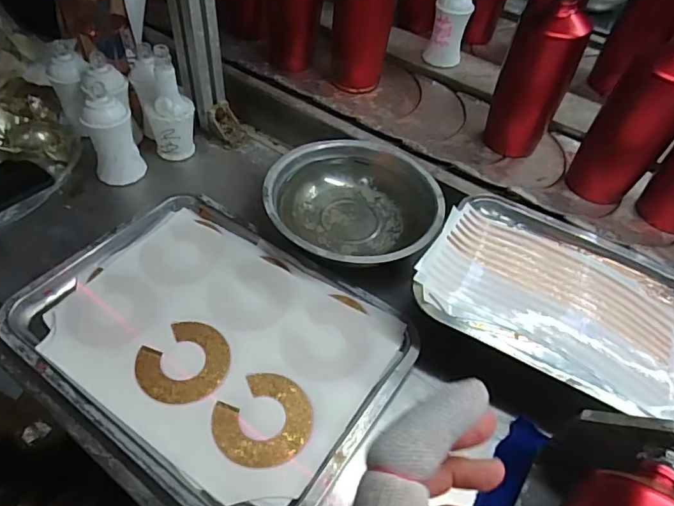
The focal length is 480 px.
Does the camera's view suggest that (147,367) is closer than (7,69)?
Yes

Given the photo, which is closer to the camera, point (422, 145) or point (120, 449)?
point (120, 449)

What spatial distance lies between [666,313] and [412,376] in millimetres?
261

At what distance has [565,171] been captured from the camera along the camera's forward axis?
67.1 cm

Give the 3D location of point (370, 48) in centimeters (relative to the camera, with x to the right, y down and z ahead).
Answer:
(4.8, -30.0, 72.0)

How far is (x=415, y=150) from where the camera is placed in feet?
2.170

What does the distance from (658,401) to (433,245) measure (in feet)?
0.766

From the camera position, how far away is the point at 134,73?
0.617 meters

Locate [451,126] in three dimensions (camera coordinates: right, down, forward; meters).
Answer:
(0.170, -0.188, 0.732)

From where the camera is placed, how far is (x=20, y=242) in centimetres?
53.0

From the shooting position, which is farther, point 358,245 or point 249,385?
point 358,245

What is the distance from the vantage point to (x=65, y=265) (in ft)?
1.596

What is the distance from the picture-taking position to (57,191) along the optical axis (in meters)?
0.581

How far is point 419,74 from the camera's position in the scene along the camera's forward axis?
0.804 meters

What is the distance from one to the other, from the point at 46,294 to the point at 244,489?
0.277m

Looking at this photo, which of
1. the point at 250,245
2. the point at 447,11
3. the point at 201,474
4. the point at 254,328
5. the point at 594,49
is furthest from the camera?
the point at 594,49

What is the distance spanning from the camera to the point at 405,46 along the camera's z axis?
84.0cm

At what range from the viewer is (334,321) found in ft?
1.593

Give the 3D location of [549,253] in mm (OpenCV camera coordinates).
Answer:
(228, 1, 526)

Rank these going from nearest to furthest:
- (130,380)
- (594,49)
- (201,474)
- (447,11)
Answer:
(201,474)
(130,380)
(447,11)
(594,49)

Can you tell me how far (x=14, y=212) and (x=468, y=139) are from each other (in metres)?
0.596

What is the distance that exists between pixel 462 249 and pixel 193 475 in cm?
32.5

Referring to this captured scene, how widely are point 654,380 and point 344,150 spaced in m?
0.405
